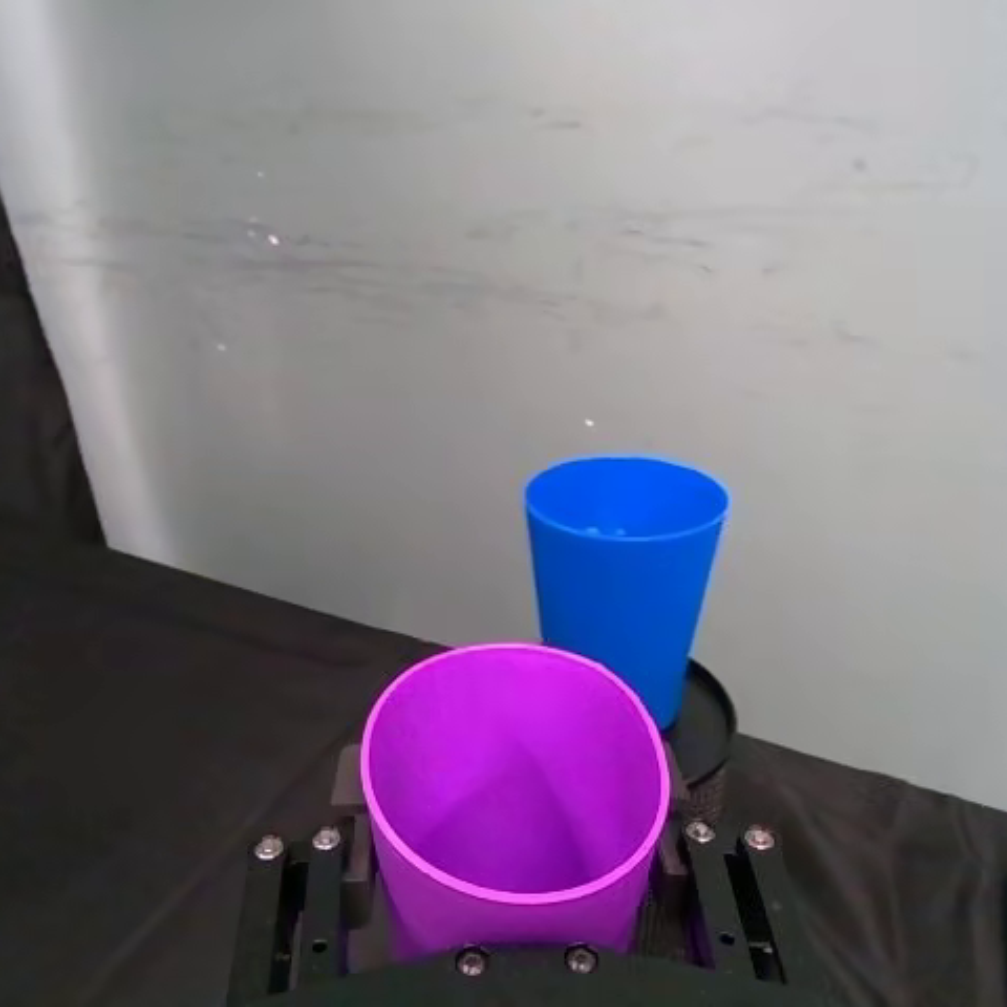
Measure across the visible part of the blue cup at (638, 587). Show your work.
Physical size ≈ 5.3 cm
Opposite edges: (534, 562), (701, 603)
Apparent size = √((701 − 534)² + (603 − 562)²) = 172 px
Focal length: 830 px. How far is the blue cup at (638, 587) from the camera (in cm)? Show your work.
Depth = focal length × physical size / apparent size = 830 × 5.3 / 172 = 25.6 cm
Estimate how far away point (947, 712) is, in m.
0.67
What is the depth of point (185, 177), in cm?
81.0
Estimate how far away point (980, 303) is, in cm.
54.6
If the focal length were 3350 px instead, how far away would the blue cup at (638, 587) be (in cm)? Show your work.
Depth = focal length × physical size / apparent size = 3350 × 5.3 / 172 = 103.2 cm
